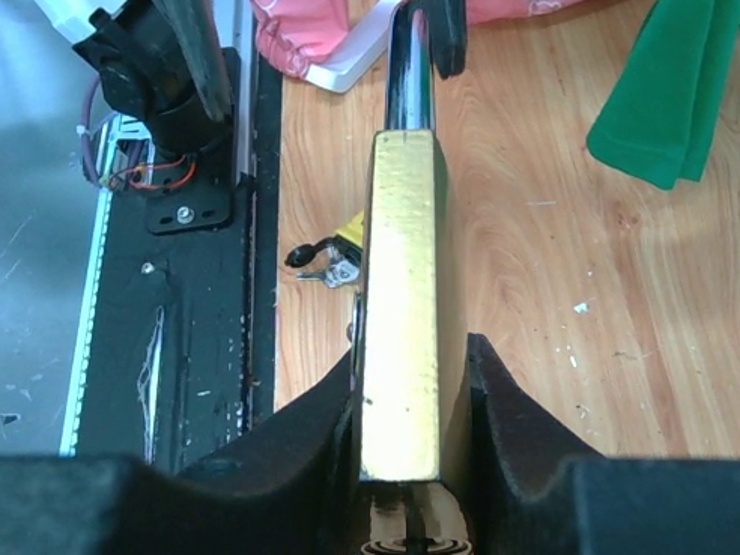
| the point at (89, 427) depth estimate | 0.483 metres |
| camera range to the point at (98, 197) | 0.582 metres |
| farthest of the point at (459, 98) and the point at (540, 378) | The point at (459, 98) |
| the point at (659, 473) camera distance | 0.033 metres |
